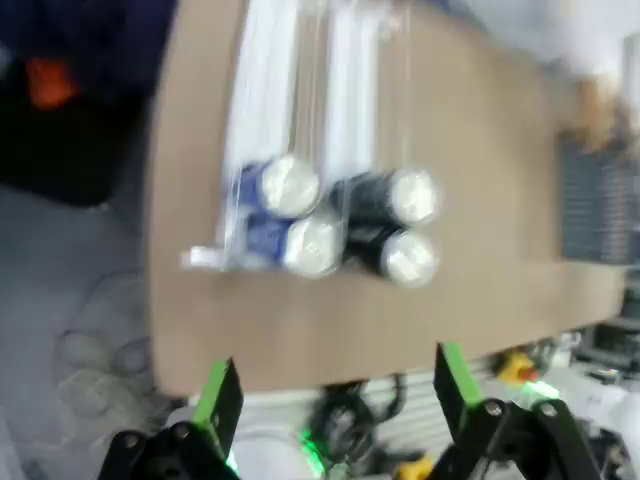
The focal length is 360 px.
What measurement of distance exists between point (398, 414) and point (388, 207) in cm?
54.7

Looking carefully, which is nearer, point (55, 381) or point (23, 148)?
point (23, 148)

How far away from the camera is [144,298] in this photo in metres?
1.196

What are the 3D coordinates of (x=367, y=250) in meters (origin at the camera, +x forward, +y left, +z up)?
(0.345, -0.039, 0.008)

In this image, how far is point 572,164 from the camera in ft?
2.028

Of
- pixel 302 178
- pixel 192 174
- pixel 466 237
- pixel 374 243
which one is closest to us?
pixel 302 178

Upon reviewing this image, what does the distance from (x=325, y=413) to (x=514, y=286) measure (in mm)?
415

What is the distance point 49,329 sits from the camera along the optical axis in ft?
3.415

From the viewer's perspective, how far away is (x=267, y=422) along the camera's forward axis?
1.890 feet

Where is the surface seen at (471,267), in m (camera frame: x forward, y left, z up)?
(0.557, -0.235, -0.013)

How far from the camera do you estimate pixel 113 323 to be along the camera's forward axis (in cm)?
115.1

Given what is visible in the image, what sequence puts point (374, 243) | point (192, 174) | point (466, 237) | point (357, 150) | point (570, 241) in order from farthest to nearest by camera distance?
point (570, 241)
point (466, 237)
point (357, 150)
point (192, 174)
point (374, 243)

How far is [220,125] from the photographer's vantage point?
0.380m

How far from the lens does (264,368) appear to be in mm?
432

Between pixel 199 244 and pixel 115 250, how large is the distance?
3.165 feet

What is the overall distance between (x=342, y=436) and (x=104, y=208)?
107.5 cm

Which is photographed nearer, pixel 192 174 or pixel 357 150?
pixel 192 174

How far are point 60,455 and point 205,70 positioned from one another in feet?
5.281

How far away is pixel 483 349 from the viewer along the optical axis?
58.9 cm

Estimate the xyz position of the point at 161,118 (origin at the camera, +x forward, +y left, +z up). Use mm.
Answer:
(351, 183, 156)

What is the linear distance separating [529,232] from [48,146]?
1093mm

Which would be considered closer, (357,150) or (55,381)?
(357,150)

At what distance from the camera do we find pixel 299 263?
0.931 ft
